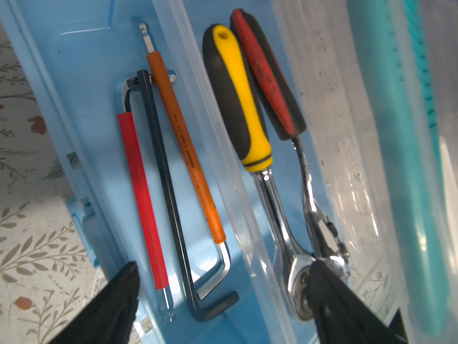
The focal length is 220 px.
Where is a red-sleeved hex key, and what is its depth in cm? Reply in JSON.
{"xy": [143, 195], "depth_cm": 16.8}
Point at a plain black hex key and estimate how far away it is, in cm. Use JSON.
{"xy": [168, 189], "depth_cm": 17.8}
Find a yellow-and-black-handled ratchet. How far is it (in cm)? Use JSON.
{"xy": [239, 104], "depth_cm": 10.4}
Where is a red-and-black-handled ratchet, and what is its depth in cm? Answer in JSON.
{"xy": [269, 80], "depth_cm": 10.8}
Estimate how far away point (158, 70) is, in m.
0.17
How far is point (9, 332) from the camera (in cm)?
13.5
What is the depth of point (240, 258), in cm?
21.5
